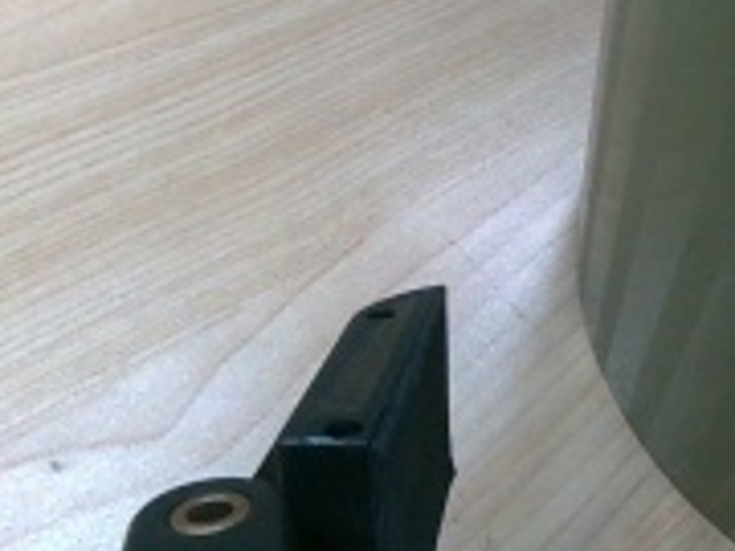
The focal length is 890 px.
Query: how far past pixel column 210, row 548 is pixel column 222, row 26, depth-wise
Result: roughly 17.1cm
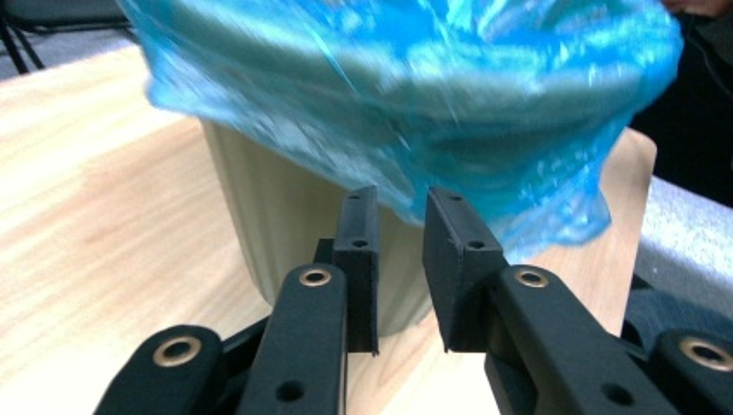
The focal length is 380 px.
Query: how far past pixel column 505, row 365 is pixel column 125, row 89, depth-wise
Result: roughly 33.4cm
